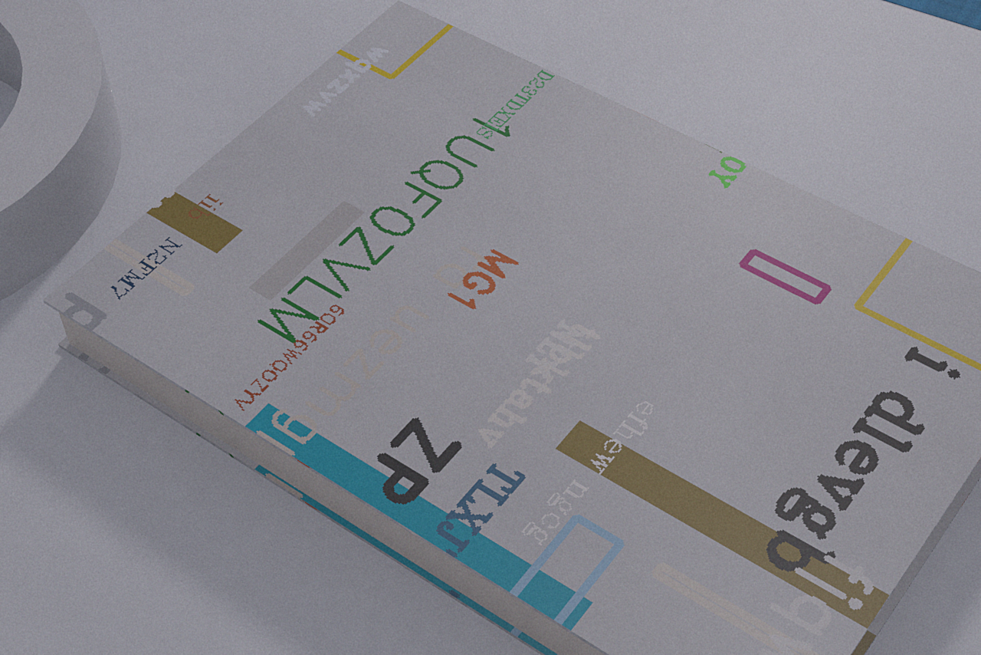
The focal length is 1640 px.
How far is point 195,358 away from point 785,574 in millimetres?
128

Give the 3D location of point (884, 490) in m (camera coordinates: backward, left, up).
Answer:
(-0.316, -0.076, -0.031)

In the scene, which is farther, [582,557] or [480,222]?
[480,222]

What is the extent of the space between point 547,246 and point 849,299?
0.066 meters

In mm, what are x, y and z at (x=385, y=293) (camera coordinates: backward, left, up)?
(-350, 23, 7)

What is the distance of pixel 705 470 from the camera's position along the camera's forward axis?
319 mm

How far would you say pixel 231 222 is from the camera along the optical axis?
0.365m

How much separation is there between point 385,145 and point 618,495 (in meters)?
0.110

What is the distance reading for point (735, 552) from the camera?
0.307 metres

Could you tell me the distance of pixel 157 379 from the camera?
344 millimetres

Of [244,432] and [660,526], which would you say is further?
[244,432]

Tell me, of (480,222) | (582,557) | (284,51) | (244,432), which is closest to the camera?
(582,557)

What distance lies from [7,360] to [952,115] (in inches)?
9.18

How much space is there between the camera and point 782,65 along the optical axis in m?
0.419

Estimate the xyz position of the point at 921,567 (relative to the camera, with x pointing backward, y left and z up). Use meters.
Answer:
(-0.322, -0.085, -0.047)

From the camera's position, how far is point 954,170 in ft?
1.291

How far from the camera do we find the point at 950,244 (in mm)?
378

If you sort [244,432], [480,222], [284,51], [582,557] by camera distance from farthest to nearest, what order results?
[284,51]
[480,222]
[244,432]
[582,557]

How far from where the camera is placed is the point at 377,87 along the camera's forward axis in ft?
1.287

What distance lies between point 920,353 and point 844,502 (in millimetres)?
42

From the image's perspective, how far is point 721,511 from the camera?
1.028 ft

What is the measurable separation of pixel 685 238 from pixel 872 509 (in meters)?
0.077
